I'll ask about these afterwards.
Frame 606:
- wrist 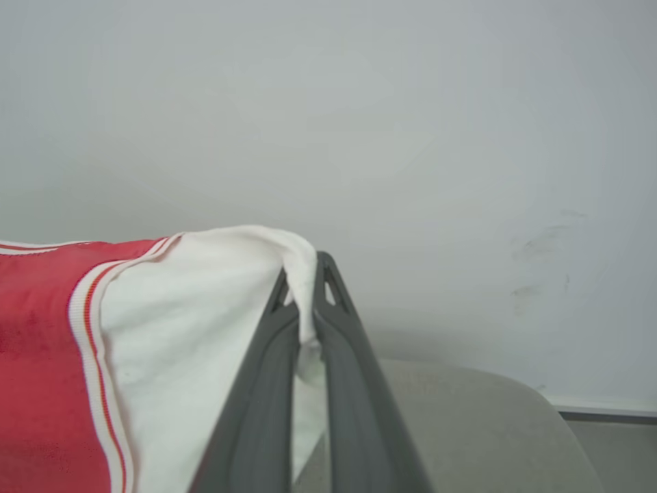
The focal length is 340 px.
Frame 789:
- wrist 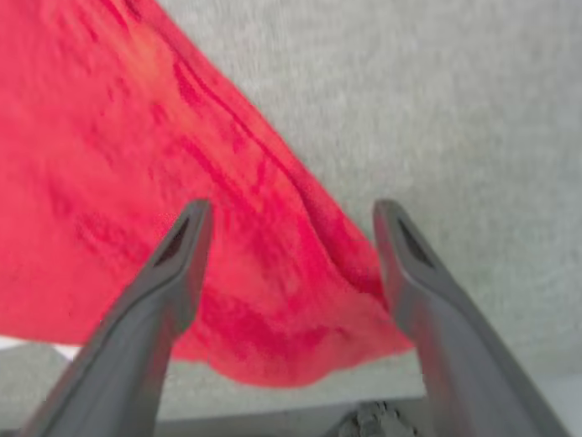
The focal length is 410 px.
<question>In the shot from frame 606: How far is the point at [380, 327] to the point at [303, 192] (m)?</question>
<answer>approx 0.293 m</answer>
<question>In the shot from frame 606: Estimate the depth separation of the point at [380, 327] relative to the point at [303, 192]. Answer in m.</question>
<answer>Approximately 0.149 m.</answer>
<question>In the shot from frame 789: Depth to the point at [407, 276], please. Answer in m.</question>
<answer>The point at [407, 276] sits about 0.082 m away.</answer>
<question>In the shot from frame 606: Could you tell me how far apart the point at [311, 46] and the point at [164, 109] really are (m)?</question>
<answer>It comes to 0.192 m.</answer>
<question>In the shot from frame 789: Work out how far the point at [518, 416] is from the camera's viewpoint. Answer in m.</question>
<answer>The camera is 0.059 m from the point at [518, 416].</answer>
